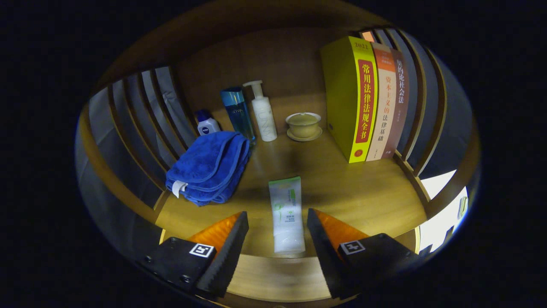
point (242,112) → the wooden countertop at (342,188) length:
12 inches
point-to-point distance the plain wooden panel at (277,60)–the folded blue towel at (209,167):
13 inches
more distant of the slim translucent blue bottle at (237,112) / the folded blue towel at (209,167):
the slim translucent blue bottle
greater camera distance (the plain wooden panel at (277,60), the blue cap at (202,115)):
the blue cap
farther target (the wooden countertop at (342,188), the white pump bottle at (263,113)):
the white pump bottle
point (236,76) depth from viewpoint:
11 inches
